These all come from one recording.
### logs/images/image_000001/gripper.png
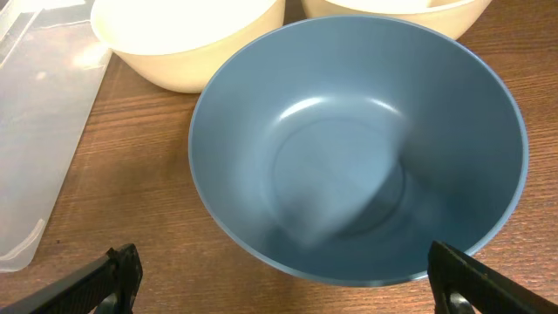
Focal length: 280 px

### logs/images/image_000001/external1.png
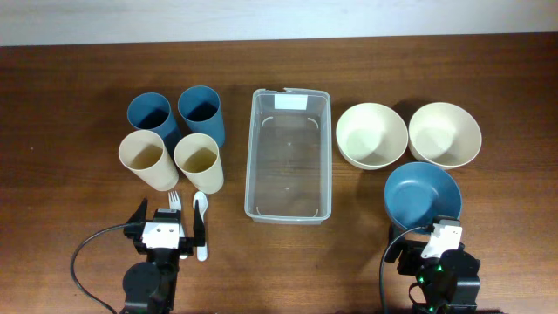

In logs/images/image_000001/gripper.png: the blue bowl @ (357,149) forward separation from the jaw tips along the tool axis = 5 inches
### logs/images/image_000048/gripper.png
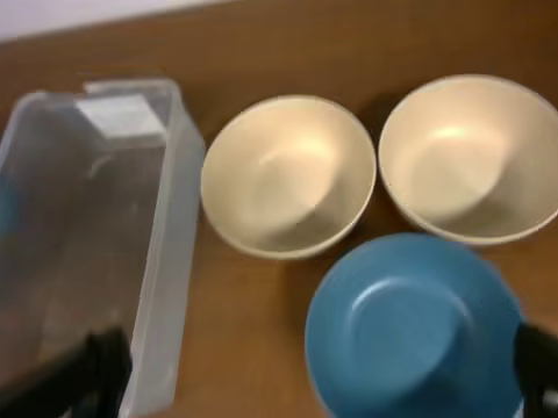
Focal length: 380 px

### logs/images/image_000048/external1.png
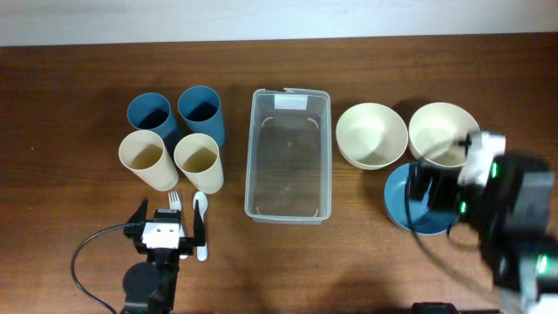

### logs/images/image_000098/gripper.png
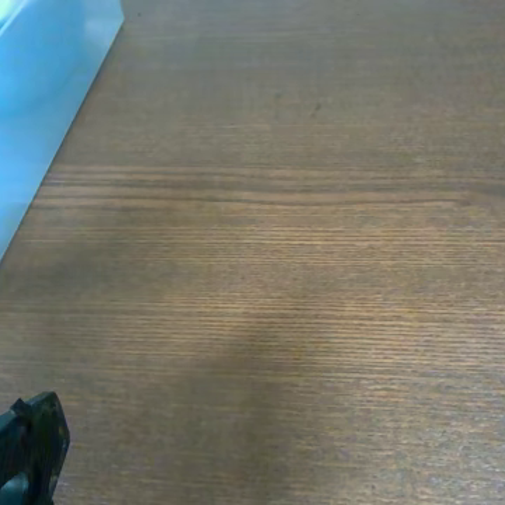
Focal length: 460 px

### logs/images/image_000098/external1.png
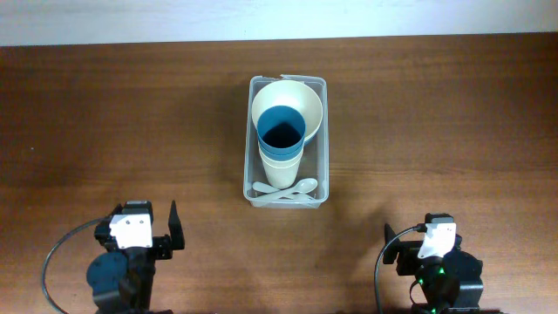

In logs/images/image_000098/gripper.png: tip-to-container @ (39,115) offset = Left by 6 inches, up by 1 inch, forward by 8 inches
